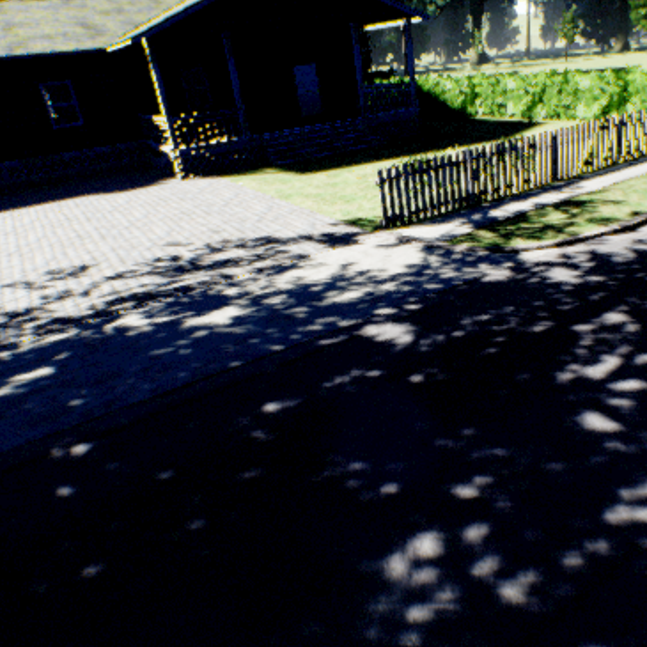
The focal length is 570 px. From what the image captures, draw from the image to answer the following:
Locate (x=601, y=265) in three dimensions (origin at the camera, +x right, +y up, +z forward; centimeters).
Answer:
(436, 92, 825)

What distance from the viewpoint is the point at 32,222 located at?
17300mm

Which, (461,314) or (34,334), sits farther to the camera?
(34,334)

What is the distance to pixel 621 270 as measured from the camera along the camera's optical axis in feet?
26.1

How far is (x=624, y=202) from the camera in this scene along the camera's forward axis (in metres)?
10.6

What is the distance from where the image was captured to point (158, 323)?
351 inches

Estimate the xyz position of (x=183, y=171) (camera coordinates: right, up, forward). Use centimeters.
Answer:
(-462, 529, 2038)

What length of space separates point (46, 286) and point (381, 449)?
340 inches

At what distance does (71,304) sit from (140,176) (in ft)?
44.2

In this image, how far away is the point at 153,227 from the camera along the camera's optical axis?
14749 mm

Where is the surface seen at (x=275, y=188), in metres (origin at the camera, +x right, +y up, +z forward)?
(-1.29, 4.03, 17.17)

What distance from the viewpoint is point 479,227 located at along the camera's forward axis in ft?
34.8

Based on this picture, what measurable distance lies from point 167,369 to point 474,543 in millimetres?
4602

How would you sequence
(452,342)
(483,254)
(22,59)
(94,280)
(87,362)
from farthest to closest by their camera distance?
(22,59)
(94,280)
(483,254)
(87,362)
(452,342)

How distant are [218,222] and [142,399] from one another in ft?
26.7

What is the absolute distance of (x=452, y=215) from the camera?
11.6 meters

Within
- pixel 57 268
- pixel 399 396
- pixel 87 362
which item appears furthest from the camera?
pixel 57 268

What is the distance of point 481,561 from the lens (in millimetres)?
3981

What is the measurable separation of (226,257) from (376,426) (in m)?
6.81

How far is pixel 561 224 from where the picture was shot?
10.0 metres

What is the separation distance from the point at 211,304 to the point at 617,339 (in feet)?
19.8

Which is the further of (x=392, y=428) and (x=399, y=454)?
(x=392, y=428)

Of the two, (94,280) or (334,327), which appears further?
(94,280)
